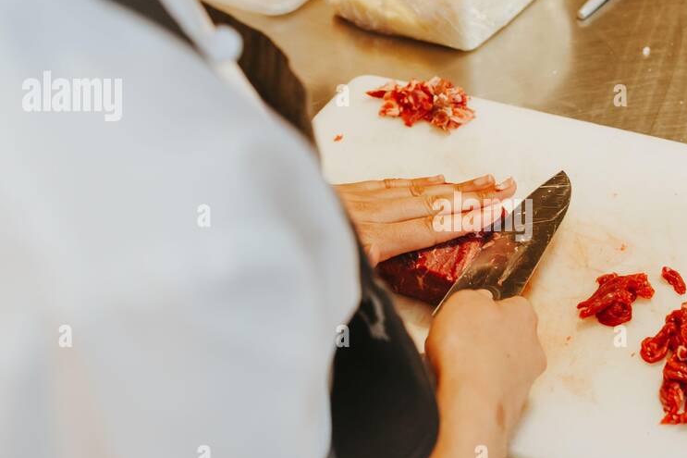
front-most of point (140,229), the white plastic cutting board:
point (140,229)
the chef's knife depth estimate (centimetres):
92.7
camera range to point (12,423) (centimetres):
52.9
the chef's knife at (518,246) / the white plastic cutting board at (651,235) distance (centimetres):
10.4
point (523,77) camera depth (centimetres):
115.0
